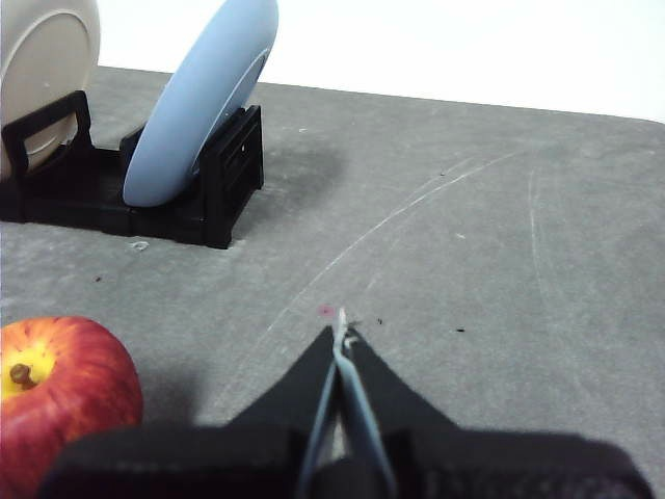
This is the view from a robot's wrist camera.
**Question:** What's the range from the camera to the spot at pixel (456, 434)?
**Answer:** 5.8cm from the camera.

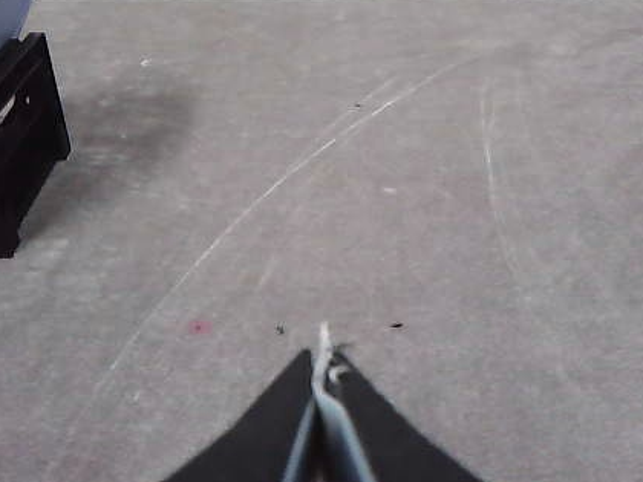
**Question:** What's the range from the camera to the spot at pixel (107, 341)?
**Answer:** 30.3cm from the camera.

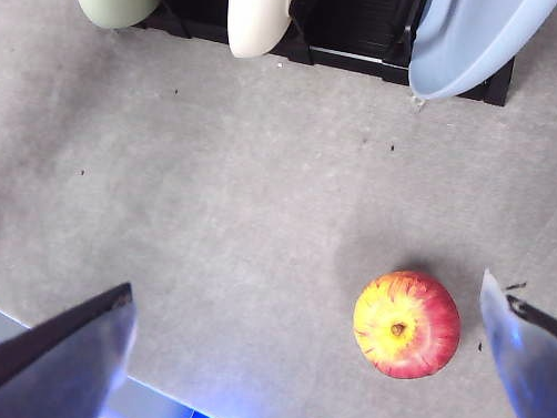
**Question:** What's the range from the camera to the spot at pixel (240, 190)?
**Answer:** 44.7cm from the camera.

